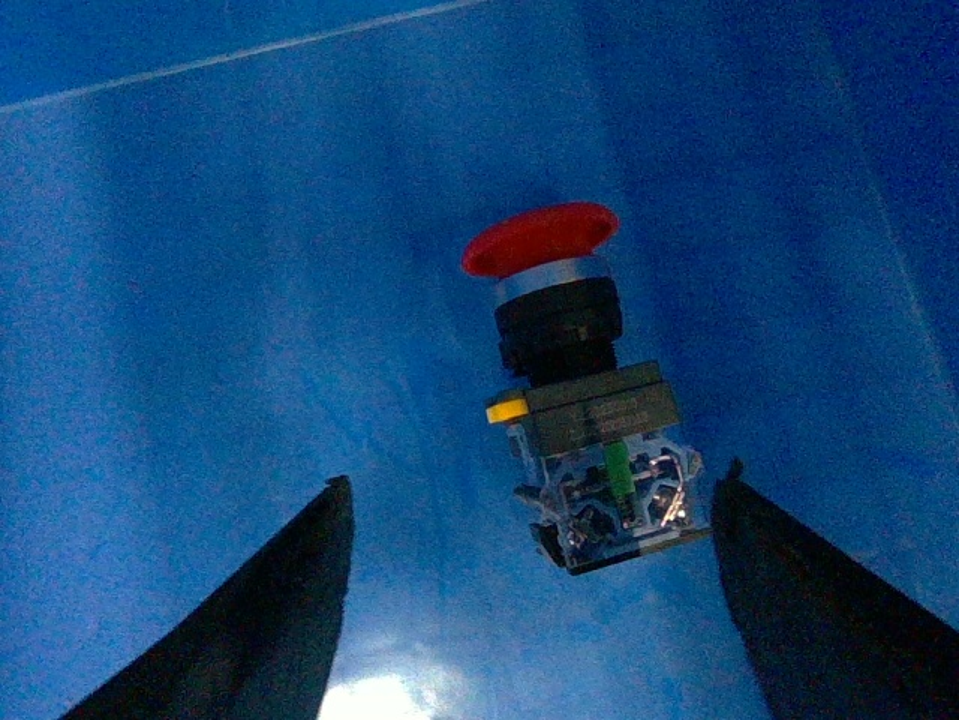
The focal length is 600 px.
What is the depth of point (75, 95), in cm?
19.7
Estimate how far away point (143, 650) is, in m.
0.17
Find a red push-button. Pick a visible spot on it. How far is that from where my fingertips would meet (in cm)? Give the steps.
Where the fingertips would meet: at (526, 501), depth ≈ 10.0 cm
Red push-button: at (558, 240), depth ≈ 14.6 cm
Forward = object depth - fingertip depth = 14.6 - 10.0 = 4.6 cm
Right of the fingertips ≈ 1.1 cm
Down from the fingertips ≈ -5.4 cm
Distance = √(forward² + right² + down²) = √(4.6² + 1.1² + (-5.4)²) = 7.2 cm
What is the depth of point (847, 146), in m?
0.19
